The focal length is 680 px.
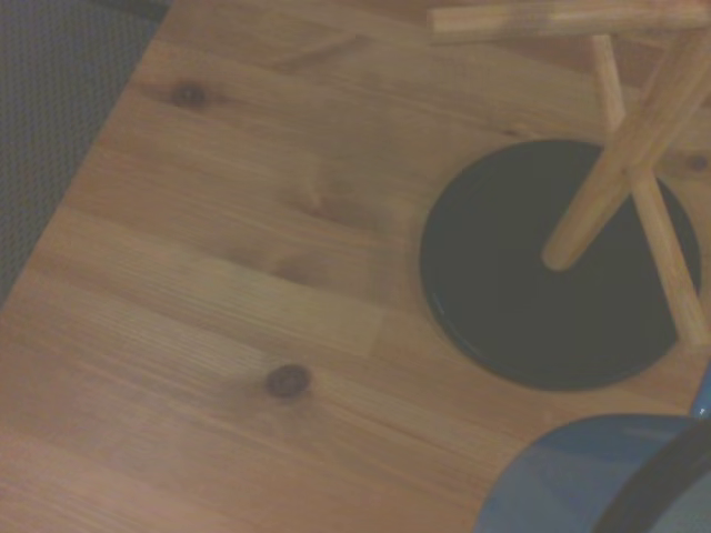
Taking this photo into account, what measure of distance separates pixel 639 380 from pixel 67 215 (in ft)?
1.19

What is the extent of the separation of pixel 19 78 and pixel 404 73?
1.16m

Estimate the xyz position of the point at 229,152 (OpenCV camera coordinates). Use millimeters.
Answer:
(-82, -78, 454)

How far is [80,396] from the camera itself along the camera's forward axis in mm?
403

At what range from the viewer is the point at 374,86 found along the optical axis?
462 mm

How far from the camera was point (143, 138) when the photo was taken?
18.22 inches

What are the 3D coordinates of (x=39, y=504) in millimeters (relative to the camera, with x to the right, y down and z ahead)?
(-174, 131, 383)

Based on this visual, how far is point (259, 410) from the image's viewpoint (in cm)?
39.3

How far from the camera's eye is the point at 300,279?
16.48 inches

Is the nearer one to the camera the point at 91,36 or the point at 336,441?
the point at 336,441

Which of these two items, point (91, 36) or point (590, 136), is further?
point (91, 36)

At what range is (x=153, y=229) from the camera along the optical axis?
438mm

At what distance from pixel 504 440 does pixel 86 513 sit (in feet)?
0.77

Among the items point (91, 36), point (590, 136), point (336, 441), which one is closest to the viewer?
point (336, 441)

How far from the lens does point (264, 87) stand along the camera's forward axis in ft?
1.54

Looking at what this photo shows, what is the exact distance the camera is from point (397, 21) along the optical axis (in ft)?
1.57

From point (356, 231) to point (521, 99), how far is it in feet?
0.46

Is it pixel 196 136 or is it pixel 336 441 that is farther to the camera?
pixel 196 136

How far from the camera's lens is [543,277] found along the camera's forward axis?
400mm

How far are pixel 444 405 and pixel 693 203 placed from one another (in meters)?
0.20

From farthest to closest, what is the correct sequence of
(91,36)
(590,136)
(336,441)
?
(91,36)
(590,136)
(336,441)

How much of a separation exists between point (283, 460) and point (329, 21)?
0.985 ft

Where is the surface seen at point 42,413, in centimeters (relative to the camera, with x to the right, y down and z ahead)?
(-18.1, 8.4, 40.1)
